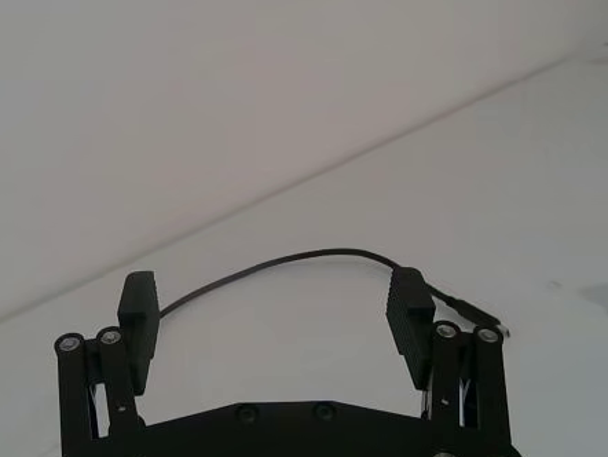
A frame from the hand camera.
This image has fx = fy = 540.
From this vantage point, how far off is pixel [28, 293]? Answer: ~37.3 centimetres
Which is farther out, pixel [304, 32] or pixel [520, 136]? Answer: Pixel [520, 136]
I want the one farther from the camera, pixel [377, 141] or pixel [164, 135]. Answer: Pixel [377, 141]
